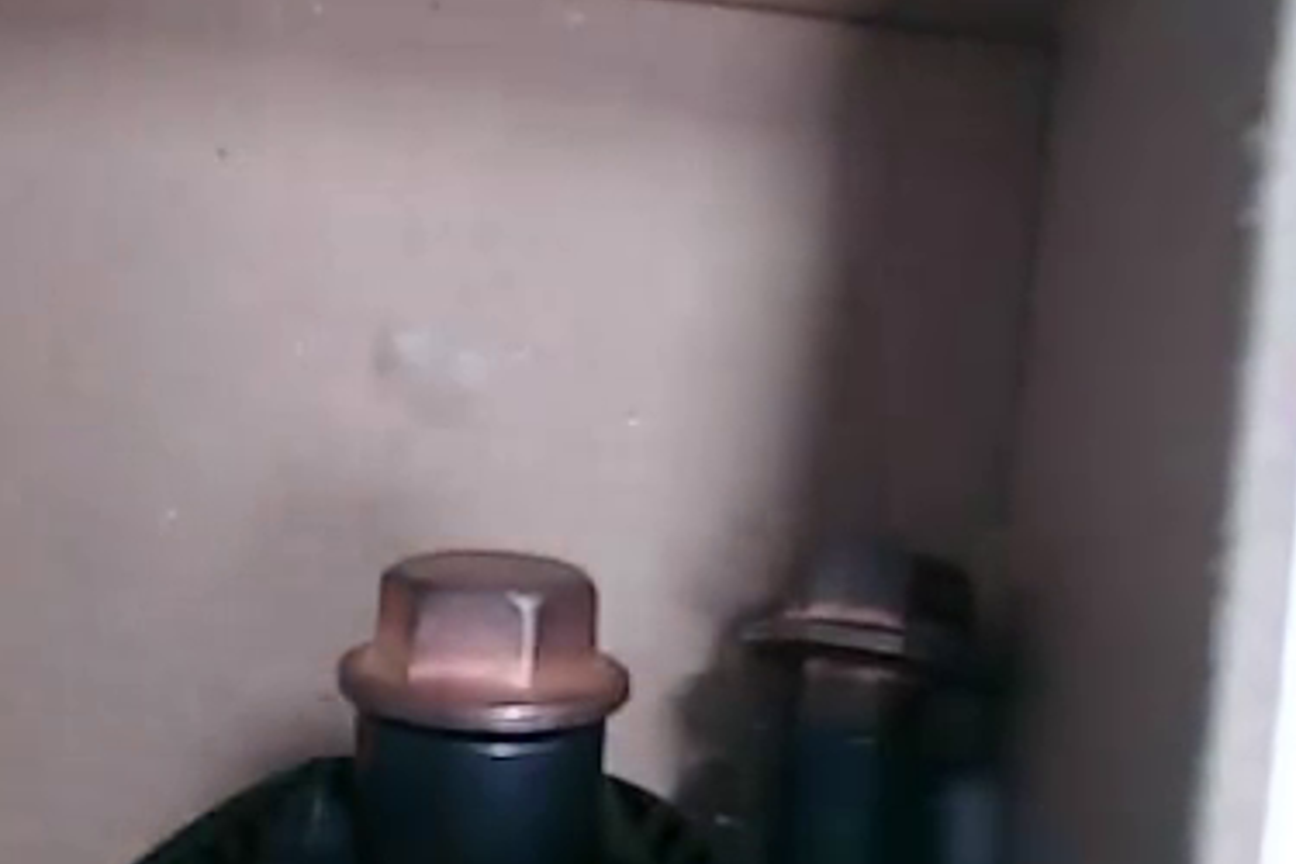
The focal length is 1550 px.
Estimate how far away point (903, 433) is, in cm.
18.2
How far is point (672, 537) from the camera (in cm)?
18.0
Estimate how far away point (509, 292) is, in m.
0.188
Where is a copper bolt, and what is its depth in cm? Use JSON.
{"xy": [485, 634], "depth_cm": 12.0}
